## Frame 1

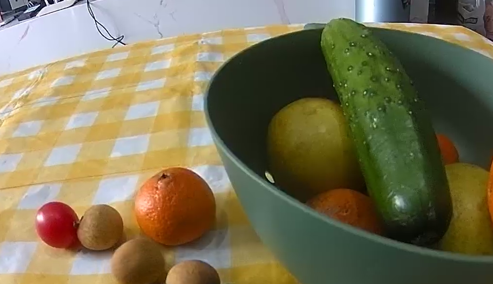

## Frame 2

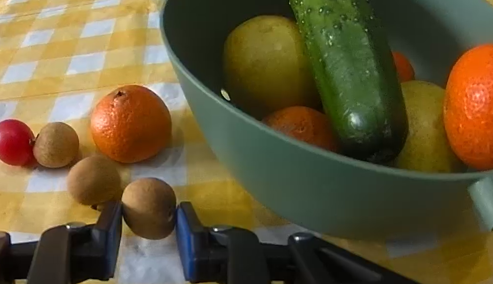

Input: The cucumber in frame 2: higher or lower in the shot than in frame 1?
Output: Higher
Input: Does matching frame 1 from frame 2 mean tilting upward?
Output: Yes
